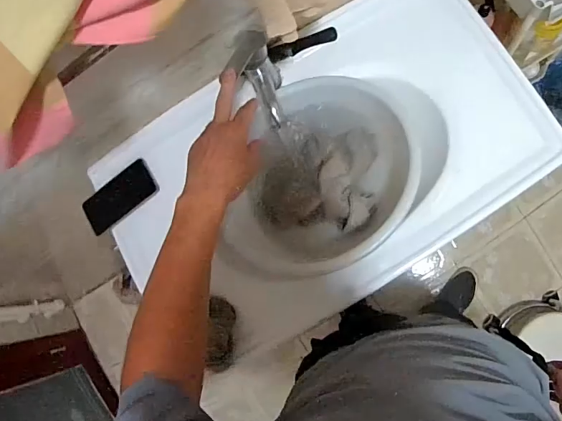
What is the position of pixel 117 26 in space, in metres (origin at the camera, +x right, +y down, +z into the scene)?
(-0.158, -0.156, 0.359)

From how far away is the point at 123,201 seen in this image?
0.821 m

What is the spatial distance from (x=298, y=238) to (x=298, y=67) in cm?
30.2

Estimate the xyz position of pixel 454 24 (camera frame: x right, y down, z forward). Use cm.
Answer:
(30.3, -33.4, 69.5)

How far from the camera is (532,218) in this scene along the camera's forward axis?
1.410 metres

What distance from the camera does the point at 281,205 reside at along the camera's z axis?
785 mm

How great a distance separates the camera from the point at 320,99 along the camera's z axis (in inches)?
30.49

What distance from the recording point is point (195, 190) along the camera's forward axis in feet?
1.632

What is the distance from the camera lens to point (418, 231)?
69.8 centimetres

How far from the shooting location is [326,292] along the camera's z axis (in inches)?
28.48

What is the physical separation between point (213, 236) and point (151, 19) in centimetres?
22.4

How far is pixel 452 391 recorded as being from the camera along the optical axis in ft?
1.145

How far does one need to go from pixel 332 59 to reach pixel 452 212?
1.113 feet

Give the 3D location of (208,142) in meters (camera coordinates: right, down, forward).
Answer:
(-0.091, -0.080, 0.535)

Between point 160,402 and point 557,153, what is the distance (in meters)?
0.705

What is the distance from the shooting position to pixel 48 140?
1.448 ft
